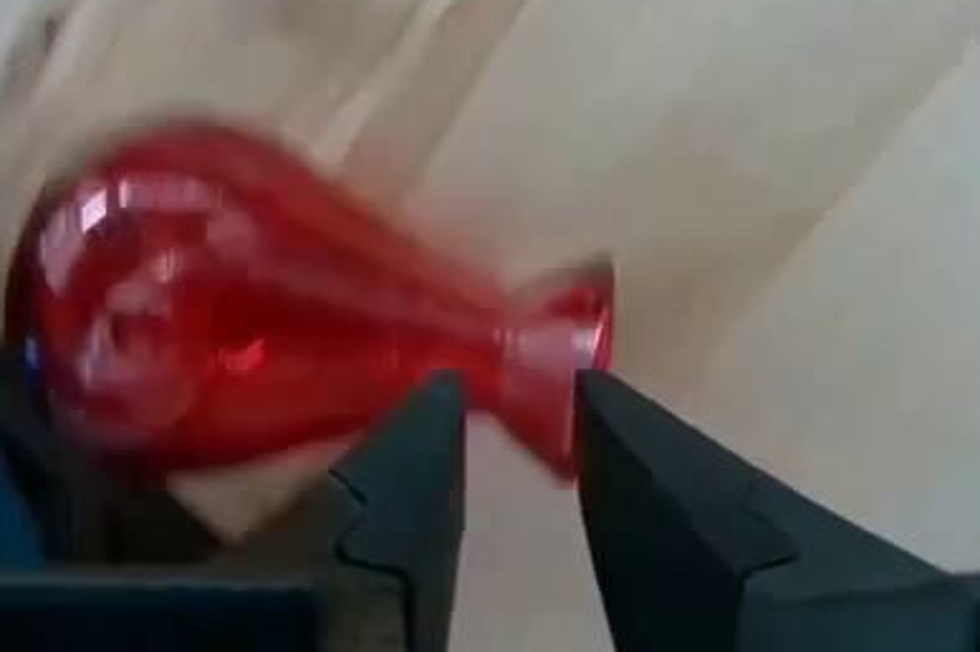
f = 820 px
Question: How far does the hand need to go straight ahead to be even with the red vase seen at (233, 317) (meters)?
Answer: roughly 0.034 m

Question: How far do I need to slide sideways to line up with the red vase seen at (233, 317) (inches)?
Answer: left by 1.9 in

